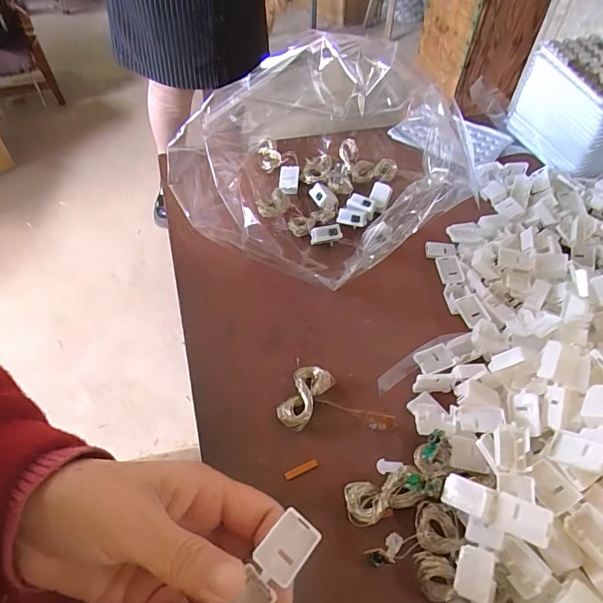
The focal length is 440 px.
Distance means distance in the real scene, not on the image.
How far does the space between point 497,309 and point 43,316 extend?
1283mm

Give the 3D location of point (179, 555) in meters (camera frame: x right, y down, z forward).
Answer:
(-0.051, 0.106, 0.183)

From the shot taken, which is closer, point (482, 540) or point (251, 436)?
point (482, 540)

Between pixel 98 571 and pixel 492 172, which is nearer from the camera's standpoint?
pixel 98 571

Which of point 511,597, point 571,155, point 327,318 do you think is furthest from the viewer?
point 571,155

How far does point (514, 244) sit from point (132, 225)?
1330mm

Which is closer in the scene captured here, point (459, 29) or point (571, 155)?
point (571, 155)

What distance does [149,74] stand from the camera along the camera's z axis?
1130 mm

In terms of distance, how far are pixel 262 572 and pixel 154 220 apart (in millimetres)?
1401

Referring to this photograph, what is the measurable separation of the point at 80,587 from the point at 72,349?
1.071 metres

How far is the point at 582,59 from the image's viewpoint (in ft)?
1.500

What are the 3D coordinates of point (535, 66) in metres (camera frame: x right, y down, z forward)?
(0.264, -0.266, 0.494)

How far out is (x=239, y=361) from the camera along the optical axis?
331 millimetres

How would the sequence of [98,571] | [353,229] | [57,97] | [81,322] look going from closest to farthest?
[98,571] < [353,229] < [81,322] < [57,97]

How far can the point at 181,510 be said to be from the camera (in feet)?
0.686

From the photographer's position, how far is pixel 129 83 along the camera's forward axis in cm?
182.9

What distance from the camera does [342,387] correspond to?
32.7 cm

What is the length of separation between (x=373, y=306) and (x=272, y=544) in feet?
0.680

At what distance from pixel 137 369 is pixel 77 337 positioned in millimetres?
197

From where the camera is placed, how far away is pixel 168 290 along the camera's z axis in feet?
4.334

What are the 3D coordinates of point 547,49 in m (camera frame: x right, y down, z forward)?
(0.270, -0.277, 0.480)

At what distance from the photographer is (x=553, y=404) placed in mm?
277

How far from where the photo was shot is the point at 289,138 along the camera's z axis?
520mm
